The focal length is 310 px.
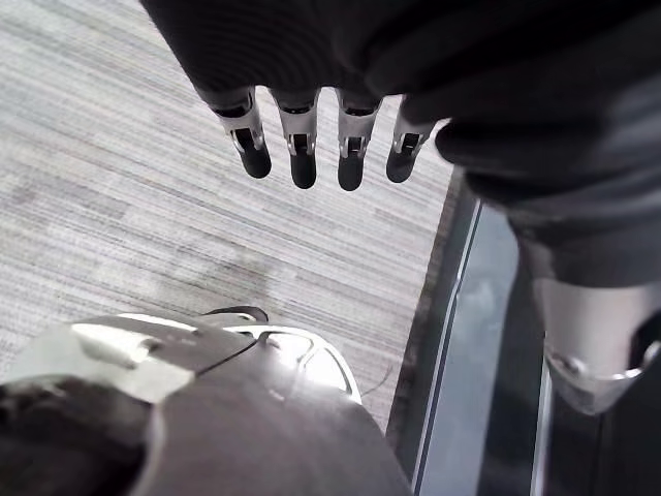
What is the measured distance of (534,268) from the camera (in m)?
0.081

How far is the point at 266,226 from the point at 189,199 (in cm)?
14.3

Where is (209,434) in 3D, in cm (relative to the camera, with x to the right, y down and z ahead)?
(-4.6, 6.2, 11.0)

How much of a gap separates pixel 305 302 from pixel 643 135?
55.5 cm

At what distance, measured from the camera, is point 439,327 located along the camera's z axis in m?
0.529

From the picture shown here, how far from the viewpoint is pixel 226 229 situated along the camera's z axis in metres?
0.569

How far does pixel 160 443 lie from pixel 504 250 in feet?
1.886

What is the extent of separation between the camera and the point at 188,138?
576mm

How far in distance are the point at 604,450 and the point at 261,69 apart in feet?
2.460

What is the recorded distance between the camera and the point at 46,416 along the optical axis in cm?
9.3

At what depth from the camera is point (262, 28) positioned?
66mm

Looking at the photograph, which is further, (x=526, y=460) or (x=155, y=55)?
(x=155, y=55)

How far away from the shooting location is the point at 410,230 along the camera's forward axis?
0.657 meters

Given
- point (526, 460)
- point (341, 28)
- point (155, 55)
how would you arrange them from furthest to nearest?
1. point (155, 55)
2. point (526, 460)
3. point (341, 28)

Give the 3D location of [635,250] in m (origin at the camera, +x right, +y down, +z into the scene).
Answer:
(0.061, -0.001, 0.064)

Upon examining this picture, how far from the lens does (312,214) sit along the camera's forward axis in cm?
61.1

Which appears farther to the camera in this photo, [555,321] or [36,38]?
[36,38]

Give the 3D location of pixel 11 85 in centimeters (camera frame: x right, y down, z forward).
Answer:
(-55.7, -29.2, 51.9)

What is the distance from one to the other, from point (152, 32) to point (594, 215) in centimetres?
78.3

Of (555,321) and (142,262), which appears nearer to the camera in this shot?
(555,321)

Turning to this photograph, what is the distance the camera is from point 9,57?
0.524 meters

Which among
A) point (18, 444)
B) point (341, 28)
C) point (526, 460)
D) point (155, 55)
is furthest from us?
point (155, 55)

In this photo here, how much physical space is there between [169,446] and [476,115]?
0.410 feet
